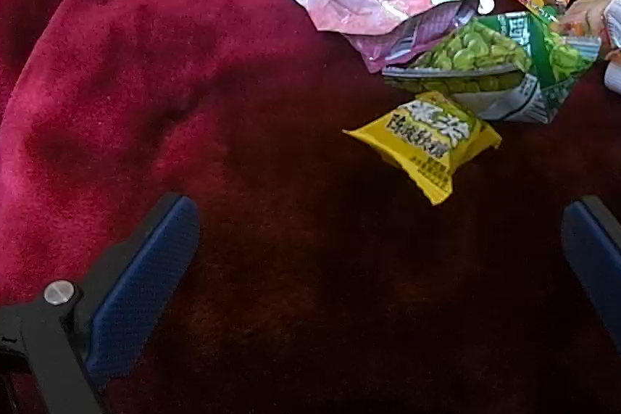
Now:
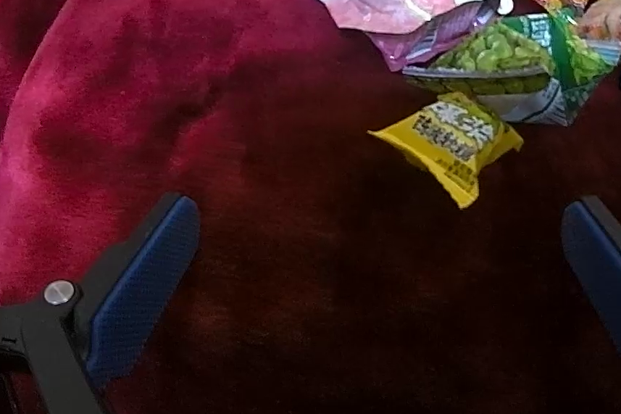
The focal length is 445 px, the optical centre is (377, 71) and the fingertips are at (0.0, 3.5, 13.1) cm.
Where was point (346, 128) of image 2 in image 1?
[327, 129]
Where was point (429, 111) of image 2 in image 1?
[403, 109]
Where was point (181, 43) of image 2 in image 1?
[166, 49]
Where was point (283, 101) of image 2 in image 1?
[266, 104]
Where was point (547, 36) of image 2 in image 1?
[525, 34]
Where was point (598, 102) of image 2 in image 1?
[580, 99]
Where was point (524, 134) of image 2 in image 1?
[503, 132]
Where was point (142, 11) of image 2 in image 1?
[129, 19]
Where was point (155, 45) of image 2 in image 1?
[140, 51]
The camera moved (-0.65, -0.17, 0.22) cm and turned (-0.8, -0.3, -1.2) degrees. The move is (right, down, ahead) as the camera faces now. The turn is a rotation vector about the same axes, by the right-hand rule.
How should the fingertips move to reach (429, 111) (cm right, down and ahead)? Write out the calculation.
In image 1: (403, 109)
Lens distortion: small
Corrected for the turn = (403, 109) rotated by (0.8, 0.3, 1.2) degrees = (405, 103)
Disparity in x = 405 - 429 = -24 px
Pixels from centre = 405 - 377 = 28 px
Depth = (focal length * move right - pixels from centre * move ahead) / disparity = (445 * (-0.65) - 28 * 0.22) / (-24) = (-289.25 - 6.16) / (-24) = -295.41 / (-24) = 12.3 cm
Right of the camera = (x - centre x) * depth / focal length = (429 - 377) * 12.3 / 445 = 1.4 cm
Down from the camera = (y - centre y) * depth / focal length = (111 - 71) * 12.3 / 445 = 1.1 cm
Offset = (right, down, depth) - fingertips = (1.4, 1.1, 12.3) - (0.0, 3.5, 13.1) = (1.4, -2.4, -0.8) cm
Between the fingers? no
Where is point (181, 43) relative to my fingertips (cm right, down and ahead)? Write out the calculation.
In image 1: (166, 49)
Lens distortion: too large to triangulate
Depth by eye: about 15.6 cm
Right of the camera: about -7.4 cm
Down from the camera: about -1.0 cm
Offset = (right, down, depth) - fingertips = (-7.4, -1.0, 15.6) - (0.0, 3.5, 13.1) = (-7.4, -4.5, 2.5) cm
Between the fingers? no
